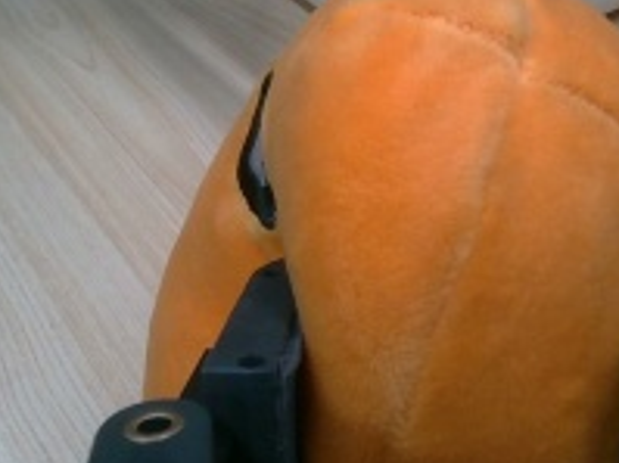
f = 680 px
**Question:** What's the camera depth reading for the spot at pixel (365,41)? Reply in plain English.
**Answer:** It's 7.7cm away.

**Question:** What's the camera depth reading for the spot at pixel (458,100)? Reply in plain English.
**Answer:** It's 7.2cm away.

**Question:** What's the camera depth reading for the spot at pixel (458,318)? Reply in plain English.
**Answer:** It's 7.0cm away.

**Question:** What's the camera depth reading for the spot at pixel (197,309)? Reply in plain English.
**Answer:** It's 10.7cm away.

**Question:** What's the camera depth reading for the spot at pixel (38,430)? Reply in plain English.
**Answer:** It's 20.4cm away.

